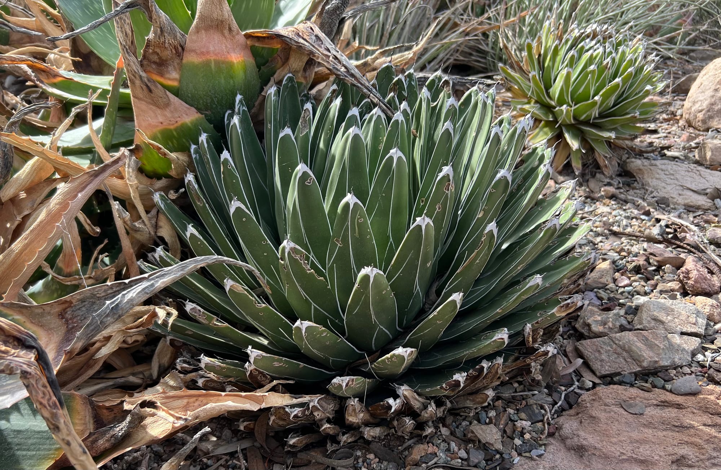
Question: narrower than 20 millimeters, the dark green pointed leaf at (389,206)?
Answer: No.

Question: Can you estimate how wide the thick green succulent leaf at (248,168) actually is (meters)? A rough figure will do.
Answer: 0.05 meters.

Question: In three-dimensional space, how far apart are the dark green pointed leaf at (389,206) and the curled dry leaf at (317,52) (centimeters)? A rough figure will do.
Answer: 20 centimeters.

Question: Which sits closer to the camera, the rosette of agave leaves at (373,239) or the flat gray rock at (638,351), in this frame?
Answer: The rosette of agave leaves.

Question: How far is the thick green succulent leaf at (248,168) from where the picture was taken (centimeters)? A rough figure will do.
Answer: 76 centimeters.

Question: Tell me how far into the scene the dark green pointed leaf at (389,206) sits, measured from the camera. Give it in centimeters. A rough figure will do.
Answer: 67 centimeters.

